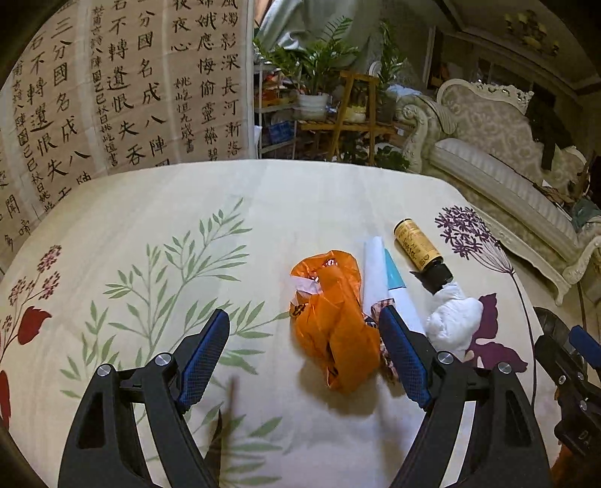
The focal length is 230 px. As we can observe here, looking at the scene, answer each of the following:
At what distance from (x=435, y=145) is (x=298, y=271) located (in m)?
1.491

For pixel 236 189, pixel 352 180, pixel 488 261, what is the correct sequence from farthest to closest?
pixel 352 180
pixel 236 189
pixel 488 261

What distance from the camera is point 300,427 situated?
3.95 inches

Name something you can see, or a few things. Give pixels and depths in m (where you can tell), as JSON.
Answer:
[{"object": "white crumpled tissue", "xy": [453, 319], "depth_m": 0.117}, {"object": "crumpled orange plastic bag", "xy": [332, 319], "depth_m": 0.106}, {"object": "wooden shelf", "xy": [336, 127], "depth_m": 0.988}, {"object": "calligraphy screen", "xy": [113, 94]}, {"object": "floral tablecloth", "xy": [150, 210], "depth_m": 0.230}, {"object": "black cap", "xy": [436, 276], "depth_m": 0.165}]

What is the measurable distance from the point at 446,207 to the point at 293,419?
11.66 inches

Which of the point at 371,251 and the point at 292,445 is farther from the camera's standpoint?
the point at 371,251

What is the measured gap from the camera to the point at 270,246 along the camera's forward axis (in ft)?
0.648

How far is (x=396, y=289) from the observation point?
0.522ft

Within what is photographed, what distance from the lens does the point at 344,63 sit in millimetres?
1068

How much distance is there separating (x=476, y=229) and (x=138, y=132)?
0.916 meters

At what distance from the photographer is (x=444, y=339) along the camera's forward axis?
116mm

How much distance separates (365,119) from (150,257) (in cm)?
116.8

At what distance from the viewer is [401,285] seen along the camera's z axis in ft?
0.535

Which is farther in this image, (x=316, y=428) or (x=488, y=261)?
(x=488, y=261)

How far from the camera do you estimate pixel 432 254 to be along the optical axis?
172mm

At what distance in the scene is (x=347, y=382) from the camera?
0.340 feet

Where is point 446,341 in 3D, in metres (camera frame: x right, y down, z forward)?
(0.089, 0.055, 0.116)

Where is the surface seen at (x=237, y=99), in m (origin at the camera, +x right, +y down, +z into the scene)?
(-0.260, -0.604, 0.741)
